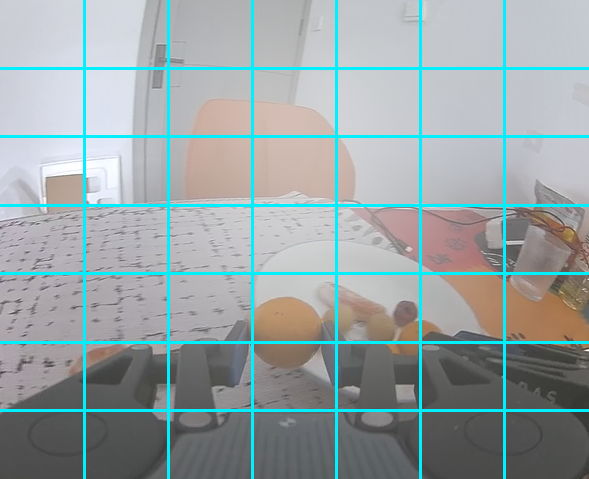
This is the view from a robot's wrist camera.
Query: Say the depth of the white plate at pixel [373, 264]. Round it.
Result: 33 centimeters
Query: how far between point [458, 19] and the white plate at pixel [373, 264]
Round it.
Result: 92 centimeters
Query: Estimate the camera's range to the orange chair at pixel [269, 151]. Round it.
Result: 78 centimeters
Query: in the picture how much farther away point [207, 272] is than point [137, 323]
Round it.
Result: 8 centimeters
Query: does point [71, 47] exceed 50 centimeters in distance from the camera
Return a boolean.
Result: true
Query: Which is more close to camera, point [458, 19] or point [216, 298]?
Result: point [216, 298]
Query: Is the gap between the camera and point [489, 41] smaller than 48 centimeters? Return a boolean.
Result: false
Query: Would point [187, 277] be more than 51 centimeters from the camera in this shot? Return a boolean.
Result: false
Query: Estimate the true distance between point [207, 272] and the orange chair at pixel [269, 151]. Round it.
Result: 55 centimeters
